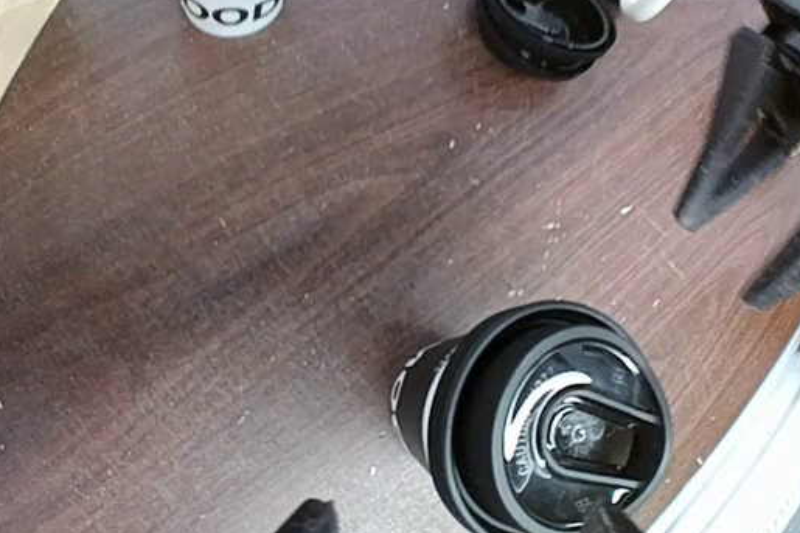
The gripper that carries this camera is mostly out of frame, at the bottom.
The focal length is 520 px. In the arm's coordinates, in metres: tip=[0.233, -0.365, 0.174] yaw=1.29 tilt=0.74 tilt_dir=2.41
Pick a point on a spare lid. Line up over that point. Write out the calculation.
Spare lid: at (549, 17)
Where the gripper would land: (338, 436)
Offset right in the image ≈ 0.116 m
Offset up in the image ≈ 0.255 m
Image right, in the arm's axes = (cos(yaw), sin(yaw)) = (cos(1.29), sin(1.29)) = (0.277, 0.961)
Image up, in the arm's axes = (-sin(yaw), cos(yaw)) = (-0.961, 0.277)
Move = offset right · image right + offset up · image up = 0.116 · (0.277, 0.961) + 0.255 · (-0.961, 0.277) = (-0.213, 0.182) m
New position = tip + move = (0.233, -0.365) + (-0.213, 0.182) = (0.020, -0.183) m
Length of the move = √((-0.213)² + 0.182²) = 0.280 m
Already lined up (within 0.02 m)? 0.280 ≥ 0.02, so no
